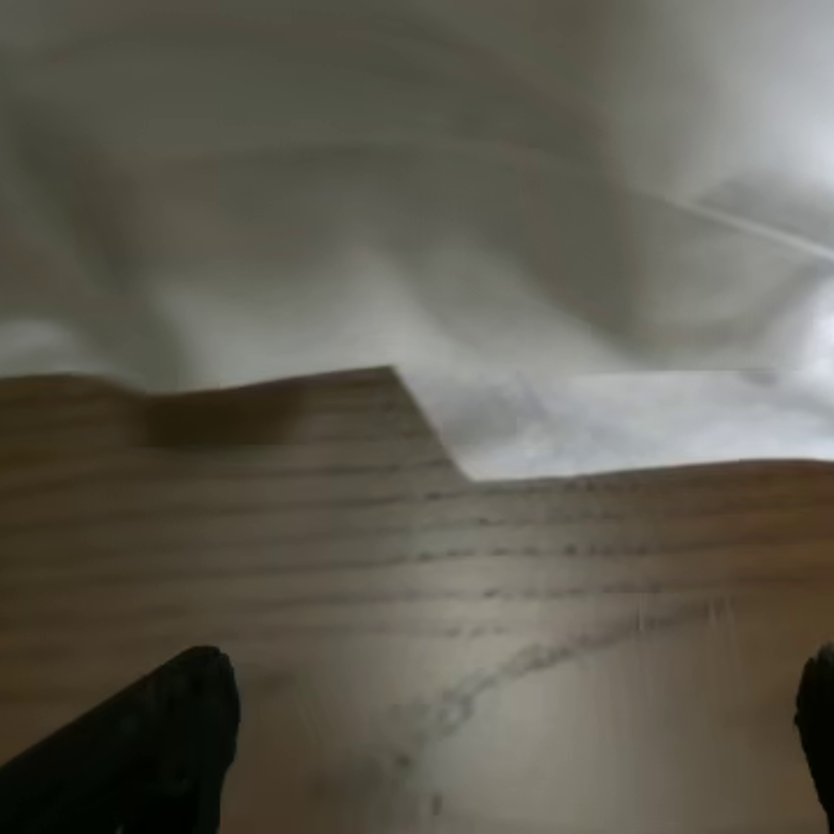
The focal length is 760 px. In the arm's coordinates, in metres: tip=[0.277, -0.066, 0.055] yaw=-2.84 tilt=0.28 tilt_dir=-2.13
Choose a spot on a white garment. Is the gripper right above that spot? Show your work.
White garment: at (705, 230)
Spot straight below the gripper: (452, 497)
Error right in the picture ≈ 0.051 m
Error up in the picture ≈ 0.054 m
Picture right, in the arm's axes = (cos(yaw), sin(yaw)) = (cos(-2.84), sin(-2.84)) = (-0.955, -0.297)
Picture up, in the arm's axes = (-sin(yaw), cos(yaw)) = (0.297, -0.955)
Move = error right × picture right + error up × picture up = 0.051 × (-0.955, -0.297) + 0.054 × (0.297, -0.955) = (-0.033, -0.067) m
Target = tip + move = (0.277, -0.066) + (-0.033, -0.067) = (0.244, -0.133) m
Length of the move = √((-0.033)² + (-0.067)²) = 0.075 m
Lined up (within 0.02 m)? 0.075 ≥ 0.02, so no
